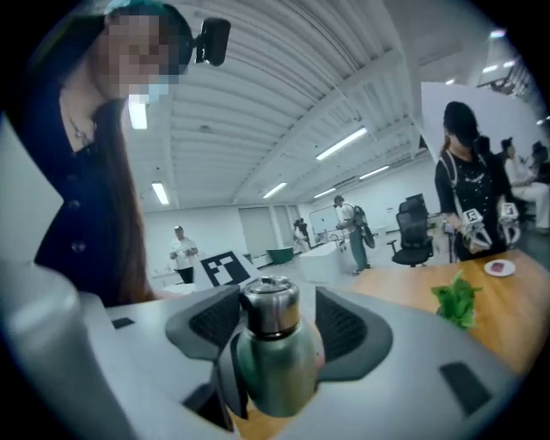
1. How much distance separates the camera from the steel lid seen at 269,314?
0.07 m or so.
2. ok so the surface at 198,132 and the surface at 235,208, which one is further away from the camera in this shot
My answer is the surface at 235,208.
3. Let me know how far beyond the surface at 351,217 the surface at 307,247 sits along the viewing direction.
My estimate is 2.48 m.
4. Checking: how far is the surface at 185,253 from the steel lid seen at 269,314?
I get 2.62 m.
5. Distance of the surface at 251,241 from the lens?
Depth: 4.70 m.
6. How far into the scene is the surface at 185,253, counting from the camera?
Looks like 2.04 m.
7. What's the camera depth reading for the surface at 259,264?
The surface at 259,264 sits about 4.51 m away.
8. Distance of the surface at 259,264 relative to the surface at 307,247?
Looks like 1.83 m.
